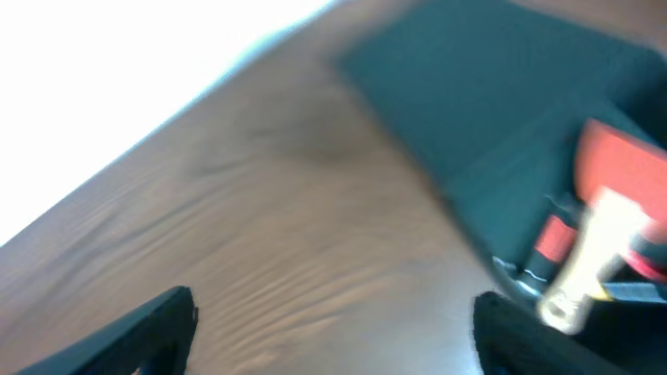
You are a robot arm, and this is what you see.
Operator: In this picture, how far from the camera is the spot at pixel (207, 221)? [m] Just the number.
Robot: 0.427
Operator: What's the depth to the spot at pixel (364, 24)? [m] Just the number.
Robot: 0.423
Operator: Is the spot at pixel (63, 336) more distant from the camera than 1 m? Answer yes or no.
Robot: No
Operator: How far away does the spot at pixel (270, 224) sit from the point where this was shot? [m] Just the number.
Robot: 0.404
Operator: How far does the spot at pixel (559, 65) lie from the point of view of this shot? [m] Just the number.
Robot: 0.354
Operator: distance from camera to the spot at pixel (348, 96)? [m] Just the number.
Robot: 0.410
